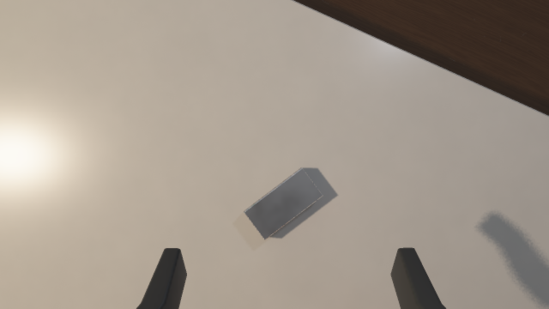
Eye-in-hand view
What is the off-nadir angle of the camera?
2°.
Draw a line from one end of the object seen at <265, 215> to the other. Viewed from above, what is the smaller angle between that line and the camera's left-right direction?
37°.
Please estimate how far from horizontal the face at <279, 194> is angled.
0°.
